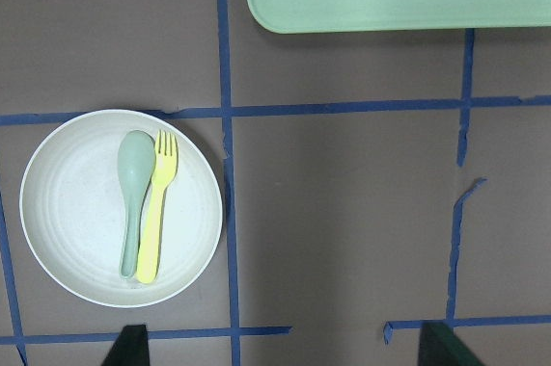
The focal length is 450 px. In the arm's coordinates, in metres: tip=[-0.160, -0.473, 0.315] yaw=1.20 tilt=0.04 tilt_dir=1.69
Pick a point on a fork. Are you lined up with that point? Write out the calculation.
Fork: at (156, 213)
Spot straight below the gripper: (258, 205)
Gap right in the image ~ -0.103 m
Gap up in the image ~ -0.003 m
Image right, in the arm's axes = (cos(yaw), sin(yaw)) = (cos(1.20), sin(1.20)) = (0.362, 0.932)
Image up, in the arm's axes = (-sin(yaw), cos(yaw)) = (-0.932, 0.362)
Move = gap right * image right + gap up * image up = -0.103 * (0.362, 0.932) + (-0.003) * (-0.932, 0.362) = (-0.034, -0.097) m
New position = tip + move = (-0.160, -0.473) + (-0.034, -0.097) = (-0.194, -0.570) m
Length of the move = sqrt((-0.034)**2 + (-0.097)**2) = 0.103 m
Lined up (within 0.02 m)? 0.103 >= 0.02, so no
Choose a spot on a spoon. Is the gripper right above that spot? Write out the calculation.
Spoon: at (133, 198)
Spot straight below the gripper: (258, 205)
Gap right in the image ~ -0.127 m
Gap up in the image ~ 0.011 m
Image right, in the arm's axes = (cos(yaw), sin(yaw)) = (cos(1.20), sin(1.20)) = (0.362, 0.932)
Image up, in the arm's axes = (-sin(yaw), cos(yaw)) = (-0.932, 0.362)
Move = gap right * image right + gap up * image up = -0.127 * (0.362, 0.932) + 0.011 * (-0.932, 0.362) = (-0.056, -0.114) m
New position = tip + move = (-0.160, -0.473) + (-0.056, -0.114) = (-0.216, -0.587) m
Length of the move = sqrt((-0.056)**2 + (-0.114)**2) = 0.127 m
Lined up (within 0.02 m)? 0.127 >= 0.02, so no
